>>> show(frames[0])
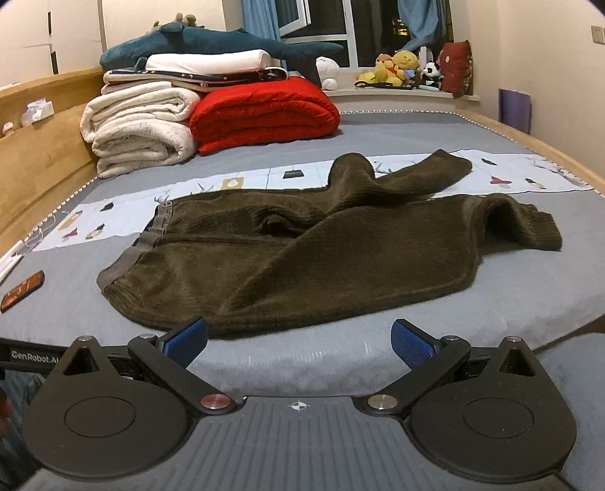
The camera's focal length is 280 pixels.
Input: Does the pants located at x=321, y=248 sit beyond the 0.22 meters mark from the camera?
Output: yes
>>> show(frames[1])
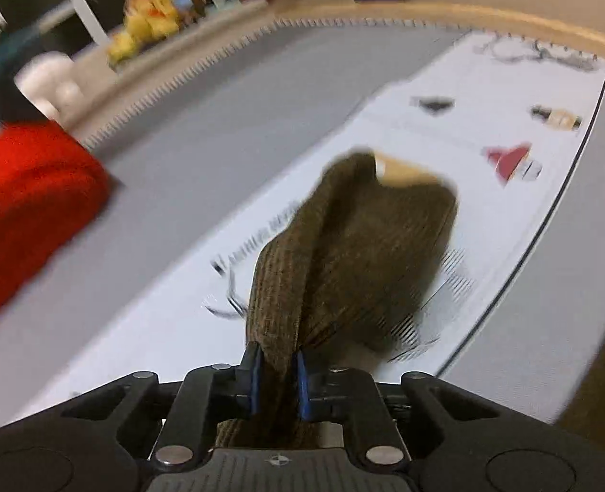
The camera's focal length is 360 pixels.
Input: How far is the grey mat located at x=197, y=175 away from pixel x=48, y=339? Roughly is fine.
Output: about 0.35 meters
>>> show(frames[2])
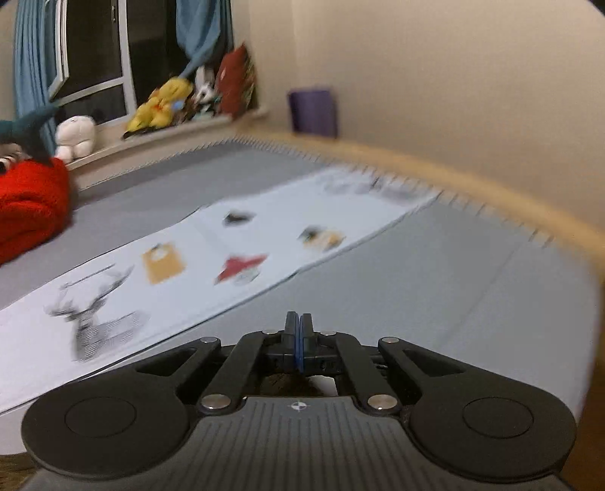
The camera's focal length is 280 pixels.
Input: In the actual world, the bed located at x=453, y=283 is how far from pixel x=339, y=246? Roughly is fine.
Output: about 0.17 meters
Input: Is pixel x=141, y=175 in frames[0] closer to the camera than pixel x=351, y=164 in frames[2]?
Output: no
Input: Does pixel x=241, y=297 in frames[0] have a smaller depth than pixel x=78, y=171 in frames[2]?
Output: yes
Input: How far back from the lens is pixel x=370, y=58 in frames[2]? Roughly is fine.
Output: about 0.95 meters
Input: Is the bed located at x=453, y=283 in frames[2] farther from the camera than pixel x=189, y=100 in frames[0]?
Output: no
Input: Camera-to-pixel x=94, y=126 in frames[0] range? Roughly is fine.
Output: about 0.99 meters
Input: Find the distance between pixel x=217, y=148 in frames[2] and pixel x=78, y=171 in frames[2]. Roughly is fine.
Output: about 0.68 meters
